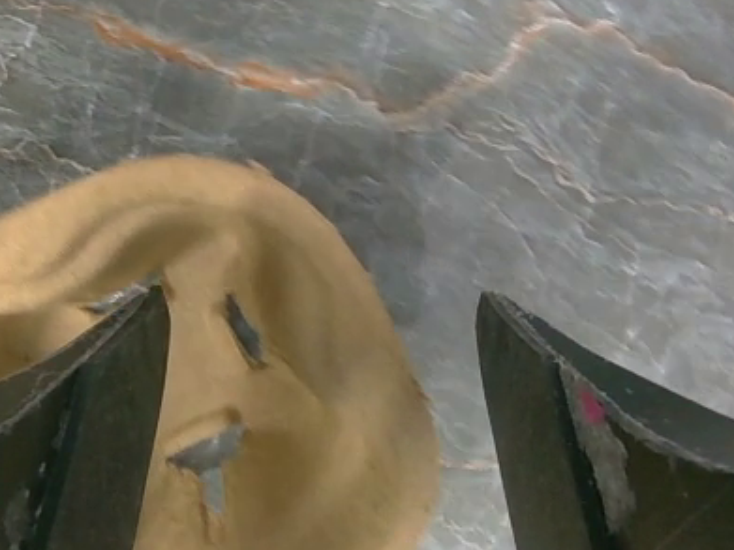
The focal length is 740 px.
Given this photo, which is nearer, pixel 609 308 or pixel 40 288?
pixel 40 288

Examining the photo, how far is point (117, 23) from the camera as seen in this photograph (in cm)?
15.9

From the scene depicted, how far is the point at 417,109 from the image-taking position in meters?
0.175

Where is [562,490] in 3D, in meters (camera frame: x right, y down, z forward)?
(0.026, 0.028, 0.101)

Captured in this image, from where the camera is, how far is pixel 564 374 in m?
0.105

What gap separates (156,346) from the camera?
0.142 m

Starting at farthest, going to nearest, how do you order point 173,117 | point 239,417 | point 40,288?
1. point 239,417
2. point 173,117
3. point 40,288

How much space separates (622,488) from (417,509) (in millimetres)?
81

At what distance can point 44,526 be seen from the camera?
3.42 inches

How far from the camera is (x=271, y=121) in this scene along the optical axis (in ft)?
0.558

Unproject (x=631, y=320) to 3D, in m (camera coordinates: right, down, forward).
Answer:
(0.070, 0.012, 0.200)

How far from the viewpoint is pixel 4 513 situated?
0.250 feet

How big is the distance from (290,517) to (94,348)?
70mm

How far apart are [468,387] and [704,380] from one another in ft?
0.220

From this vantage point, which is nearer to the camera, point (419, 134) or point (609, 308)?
point (419, 134)

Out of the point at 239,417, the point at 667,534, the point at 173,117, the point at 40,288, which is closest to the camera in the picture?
the point at 667,534

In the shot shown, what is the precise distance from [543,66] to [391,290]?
0.066 m

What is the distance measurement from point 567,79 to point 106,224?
11.4 cm

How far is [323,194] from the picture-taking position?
17.7 centimetres

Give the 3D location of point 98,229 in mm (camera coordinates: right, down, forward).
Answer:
(-49, -8, 131)

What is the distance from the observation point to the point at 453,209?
18.3cm

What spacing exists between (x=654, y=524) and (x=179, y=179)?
0.092m

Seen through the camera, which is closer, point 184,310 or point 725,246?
point 184,310
